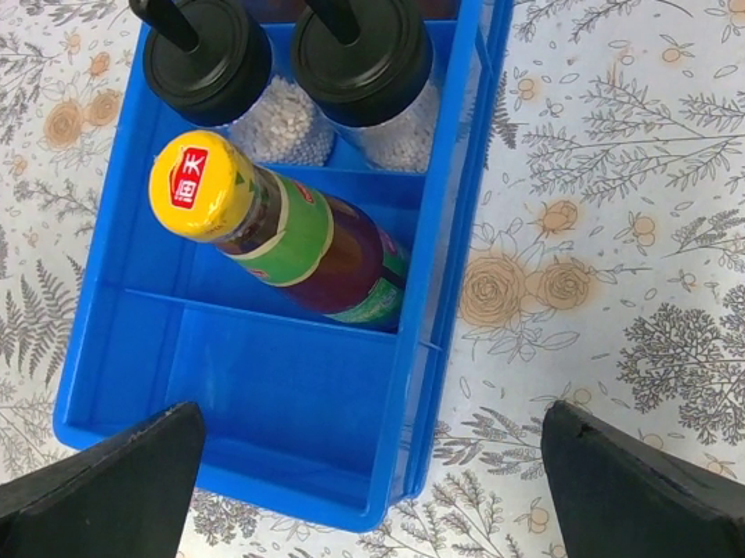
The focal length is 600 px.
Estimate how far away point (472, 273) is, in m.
0.35
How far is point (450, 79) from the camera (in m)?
0.28
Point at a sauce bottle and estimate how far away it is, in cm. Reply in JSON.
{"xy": [295, 234], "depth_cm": 21.4}
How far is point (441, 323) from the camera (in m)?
0.33
